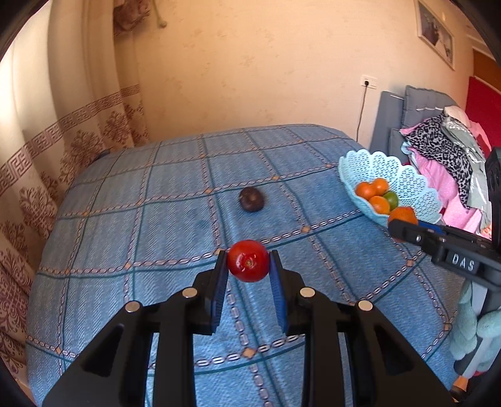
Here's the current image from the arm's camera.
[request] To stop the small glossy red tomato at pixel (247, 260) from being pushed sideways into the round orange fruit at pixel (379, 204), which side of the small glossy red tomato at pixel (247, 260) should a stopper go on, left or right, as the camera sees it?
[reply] Right
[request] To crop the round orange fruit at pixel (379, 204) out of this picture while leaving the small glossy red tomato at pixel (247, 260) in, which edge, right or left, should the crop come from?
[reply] Right
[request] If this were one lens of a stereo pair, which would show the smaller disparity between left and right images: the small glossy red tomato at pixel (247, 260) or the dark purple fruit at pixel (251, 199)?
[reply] The dark purple fruit
